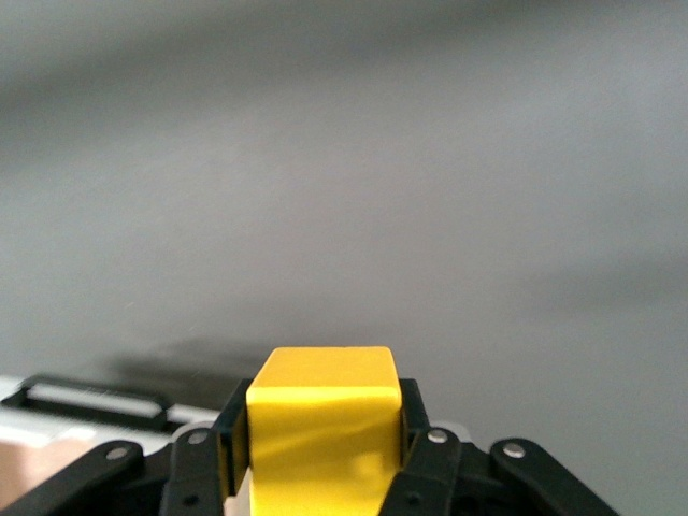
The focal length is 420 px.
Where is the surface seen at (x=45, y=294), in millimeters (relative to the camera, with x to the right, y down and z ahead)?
(-409, 47, 560)

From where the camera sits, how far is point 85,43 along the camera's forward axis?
47.8 centimetres

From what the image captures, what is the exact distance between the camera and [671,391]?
19.06 inches

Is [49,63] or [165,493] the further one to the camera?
[49,63]

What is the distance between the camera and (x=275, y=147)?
18.78 inches

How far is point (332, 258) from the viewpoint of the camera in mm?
498

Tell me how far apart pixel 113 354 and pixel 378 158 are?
0.443 metres

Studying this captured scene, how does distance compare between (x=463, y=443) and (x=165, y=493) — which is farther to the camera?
(x=463, y=443)

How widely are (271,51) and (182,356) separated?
0.396m

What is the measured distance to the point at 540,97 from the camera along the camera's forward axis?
16.98 inches

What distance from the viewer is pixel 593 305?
0.473 metres

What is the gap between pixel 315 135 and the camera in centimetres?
46.8

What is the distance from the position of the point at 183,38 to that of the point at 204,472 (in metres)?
0.493

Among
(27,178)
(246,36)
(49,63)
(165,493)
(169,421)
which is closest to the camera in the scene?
(165,493)

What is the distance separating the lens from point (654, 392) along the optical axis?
48.7cm

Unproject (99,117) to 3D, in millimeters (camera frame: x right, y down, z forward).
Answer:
(-297, -171, 495)

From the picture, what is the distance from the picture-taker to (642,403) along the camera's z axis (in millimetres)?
492

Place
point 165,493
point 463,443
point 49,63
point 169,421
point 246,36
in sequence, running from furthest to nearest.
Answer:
1. point 49,63
2. point 246,36
3. point 169,421
4. point 463,443
5. point 165,493

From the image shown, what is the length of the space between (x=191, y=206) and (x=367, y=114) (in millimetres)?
237

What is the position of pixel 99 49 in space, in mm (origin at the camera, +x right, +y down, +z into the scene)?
(-287, -243, 477)

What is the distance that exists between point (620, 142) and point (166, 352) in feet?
1.959

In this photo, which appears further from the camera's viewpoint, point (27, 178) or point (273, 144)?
point (27, 178)

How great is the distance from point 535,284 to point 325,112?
308 mm
